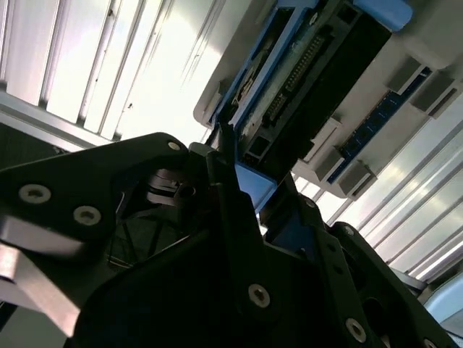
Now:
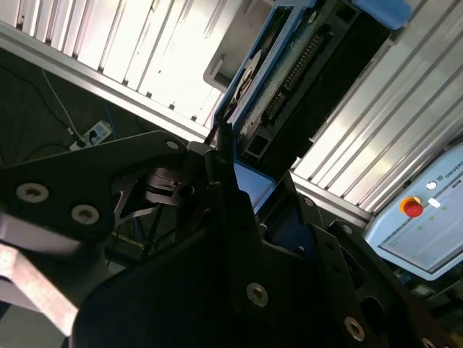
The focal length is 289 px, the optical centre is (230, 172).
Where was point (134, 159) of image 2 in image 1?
on the gripper
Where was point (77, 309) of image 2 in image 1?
on the gripper
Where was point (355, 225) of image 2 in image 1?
hidden
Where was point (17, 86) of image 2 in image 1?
out of view
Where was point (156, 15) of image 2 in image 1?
[120, 24]
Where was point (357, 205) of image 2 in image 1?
[403, 273]
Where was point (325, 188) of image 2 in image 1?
hidden
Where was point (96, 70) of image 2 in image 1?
[37, 105]
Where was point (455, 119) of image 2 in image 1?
out of view
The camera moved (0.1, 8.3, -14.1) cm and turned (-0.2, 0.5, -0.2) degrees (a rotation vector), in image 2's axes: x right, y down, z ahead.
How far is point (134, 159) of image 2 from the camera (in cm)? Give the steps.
Match in image 1: it moves with the camera, so can't triangulate
Depth ~ 9.1 cm
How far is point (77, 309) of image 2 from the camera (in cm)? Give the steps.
Match in image 1: it moves with the camera, so can't triangulate
Depth ~ 5.6 cm
